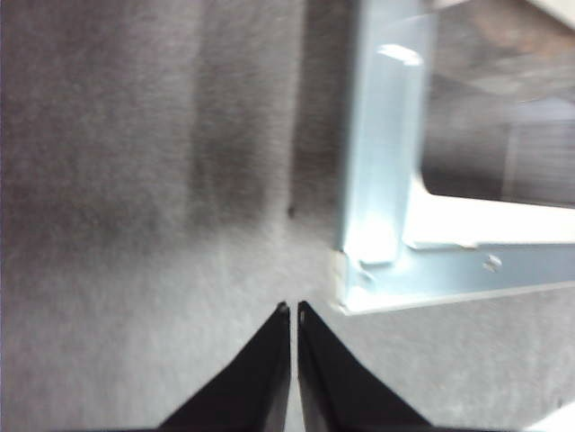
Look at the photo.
Work out whether the spot at pixel (x=446, y=325) or the spot at pixel (x=61, y=301) is the more distant one.
(A) the spot at pixel (x=61, y=301)
(B) the spot at pixel (x=446, y=325)
Answer:
B
Need depth of the spot at pixel (x=89, y=74) from the camera.
(A) 2.3 in
(B) 4.7 in
Answer:
B
How far into the scene is the spot at pixel (x=354, y=116), counting from the camera?
(A) 5.1 in
(B) 10.4 in
Answer:
A
Estimate depth: the spot at pixel (x=250, y=18).
(A) 5.7 in
(B) 2.6 in
(C) 12.4 in
(D) 1.2 in
Answer:
A
How far does the spot at pixel (x=518, y=265) lie from the point of view of this shot?
(A) 15.8 in
(B) 3.6 in
(C) 33.3 in
(D) 7.5 in
Answer:
D
Give me the depth of the spot at pixel (x=373, y=46).
(A) 5.1 in
(B) 3.0 in
Answer:
A
